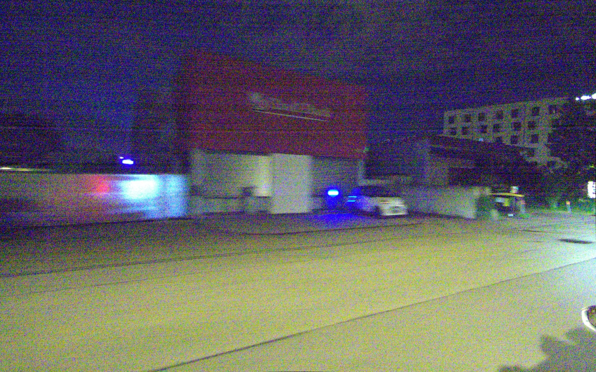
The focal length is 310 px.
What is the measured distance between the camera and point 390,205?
1473 cm

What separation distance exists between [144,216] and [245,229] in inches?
218

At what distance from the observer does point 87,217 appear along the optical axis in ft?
38.9

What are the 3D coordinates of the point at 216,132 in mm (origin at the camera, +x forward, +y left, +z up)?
(13991, 3824, 2443)

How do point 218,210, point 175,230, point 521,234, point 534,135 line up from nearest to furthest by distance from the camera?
point 175,230
point 521,234
point 218,210
point 534,135

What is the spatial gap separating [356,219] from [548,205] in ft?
60.6

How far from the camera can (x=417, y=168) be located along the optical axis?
21.8 meters

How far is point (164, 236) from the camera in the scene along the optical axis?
8655mm

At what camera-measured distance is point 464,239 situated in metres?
9.01

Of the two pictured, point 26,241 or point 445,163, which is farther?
point 445,163

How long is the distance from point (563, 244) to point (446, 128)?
75.7 metres

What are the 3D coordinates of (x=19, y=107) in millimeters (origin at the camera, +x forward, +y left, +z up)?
(44080, 40468, 11265)

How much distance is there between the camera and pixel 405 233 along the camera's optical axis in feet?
33.0

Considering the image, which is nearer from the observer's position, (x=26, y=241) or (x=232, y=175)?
(x=26, y=241)

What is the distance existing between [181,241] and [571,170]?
34463mm

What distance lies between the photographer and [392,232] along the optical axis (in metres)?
10.2

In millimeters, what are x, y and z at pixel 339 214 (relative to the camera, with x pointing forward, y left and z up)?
(15014, -1905, -1245)

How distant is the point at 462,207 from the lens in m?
16.4

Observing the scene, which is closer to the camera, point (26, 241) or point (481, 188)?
point (26, 241)

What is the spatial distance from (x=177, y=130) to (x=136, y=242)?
9.87 m

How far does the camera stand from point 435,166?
30.3 metres

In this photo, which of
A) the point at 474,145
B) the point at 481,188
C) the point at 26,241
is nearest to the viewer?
the point at 26,241

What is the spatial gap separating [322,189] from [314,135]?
2.95 meters
